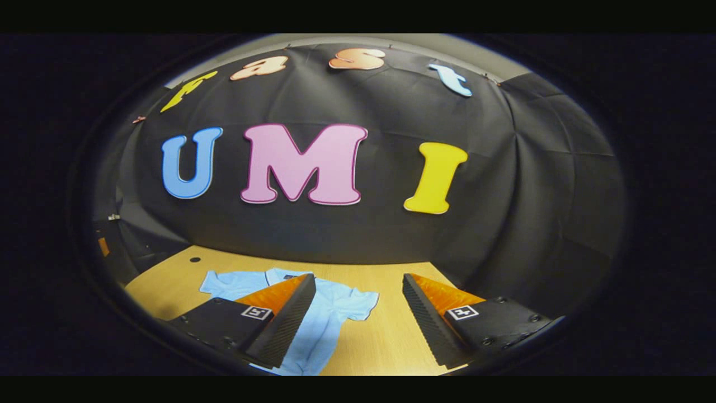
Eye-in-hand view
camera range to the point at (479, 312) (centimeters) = 6
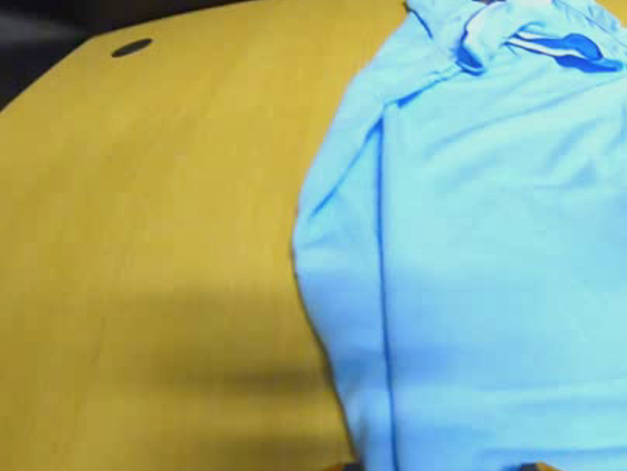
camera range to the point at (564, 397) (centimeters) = 14
